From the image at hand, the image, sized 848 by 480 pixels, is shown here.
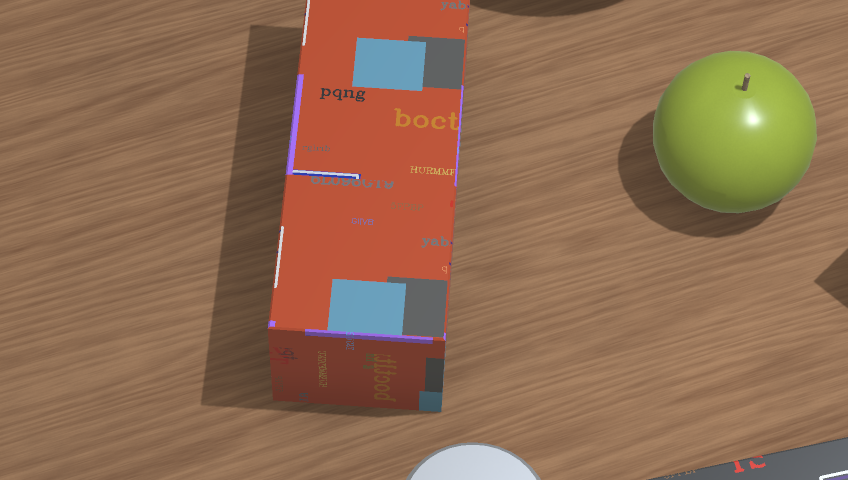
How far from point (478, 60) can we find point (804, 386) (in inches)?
8.88

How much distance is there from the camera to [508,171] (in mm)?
1103

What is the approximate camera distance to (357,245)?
1.004 m

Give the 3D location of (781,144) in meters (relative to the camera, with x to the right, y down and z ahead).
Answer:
(0.158, -0.042, 1.044)

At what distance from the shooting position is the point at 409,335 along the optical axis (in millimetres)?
981

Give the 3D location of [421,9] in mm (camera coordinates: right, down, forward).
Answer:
(-1, -104, 1070)

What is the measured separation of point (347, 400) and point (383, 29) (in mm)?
168

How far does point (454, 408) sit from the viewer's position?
103.7cm

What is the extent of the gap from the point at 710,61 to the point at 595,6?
108 millimetres

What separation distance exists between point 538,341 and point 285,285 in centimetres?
12.9

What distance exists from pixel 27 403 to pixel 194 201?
0.411 feet

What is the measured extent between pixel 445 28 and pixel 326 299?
0.150 meters

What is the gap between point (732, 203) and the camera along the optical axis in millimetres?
1059

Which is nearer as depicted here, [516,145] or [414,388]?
[414,388]

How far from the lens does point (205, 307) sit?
3.483 ft

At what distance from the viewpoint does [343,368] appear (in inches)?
39.66

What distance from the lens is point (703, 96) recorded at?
1048mm

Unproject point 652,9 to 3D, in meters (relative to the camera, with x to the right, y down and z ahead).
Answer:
(0.111, -0.112, 1.154)

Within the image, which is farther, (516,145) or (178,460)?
(516,145)

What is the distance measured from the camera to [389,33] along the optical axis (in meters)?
1.062
